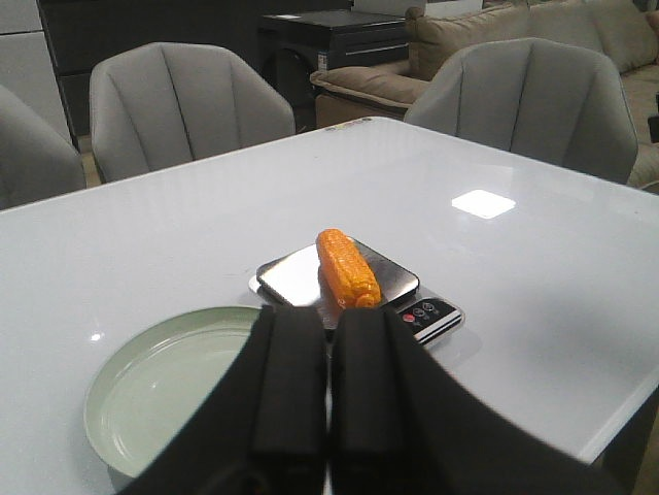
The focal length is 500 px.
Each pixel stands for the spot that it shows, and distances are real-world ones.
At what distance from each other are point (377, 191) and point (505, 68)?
589 mm

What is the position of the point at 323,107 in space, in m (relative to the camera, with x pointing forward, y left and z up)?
(2.051, 0.027, 0.474)

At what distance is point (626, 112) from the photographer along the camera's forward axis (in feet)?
3.555

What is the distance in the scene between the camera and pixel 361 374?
92 millimetres

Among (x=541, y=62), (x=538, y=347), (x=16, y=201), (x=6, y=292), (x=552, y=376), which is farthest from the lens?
(x=541, y=62)

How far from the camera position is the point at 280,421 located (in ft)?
0.250

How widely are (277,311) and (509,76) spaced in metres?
1.241

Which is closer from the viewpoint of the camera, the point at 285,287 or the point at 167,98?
the point at 285,287

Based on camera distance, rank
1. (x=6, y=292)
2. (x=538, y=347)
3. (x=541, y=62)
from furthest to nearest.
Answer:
(x=541, y=62) → (x=6, y=292) → (x=538, y=347)

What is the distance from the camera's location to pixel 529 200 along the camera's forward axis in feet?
2.604

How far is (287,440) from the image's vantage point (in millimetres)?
73

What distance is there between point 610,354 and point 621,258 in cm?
19.7

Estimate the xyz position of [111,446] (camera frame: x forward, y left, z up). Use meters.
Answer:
(0.386, 0.166, -0.167)

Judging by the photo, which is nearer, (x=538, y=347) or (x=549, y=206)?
(x=538, y=347)

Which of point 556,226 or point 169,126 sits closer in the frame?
point 556,226

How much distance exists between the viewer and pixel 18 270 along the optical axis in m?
0.636

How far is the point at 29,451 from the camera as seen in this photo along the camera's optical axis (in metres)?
0.397

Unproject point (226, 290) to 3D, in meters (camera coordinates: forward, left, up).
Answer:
(0.591, 0.122, -0.077)

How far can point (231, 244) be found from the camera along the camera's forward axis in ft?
2.245

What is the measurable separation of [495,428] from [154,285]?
0.583 metres

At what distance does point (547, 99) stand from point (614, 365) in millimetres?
857

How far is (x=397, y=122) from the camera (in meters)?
1.168
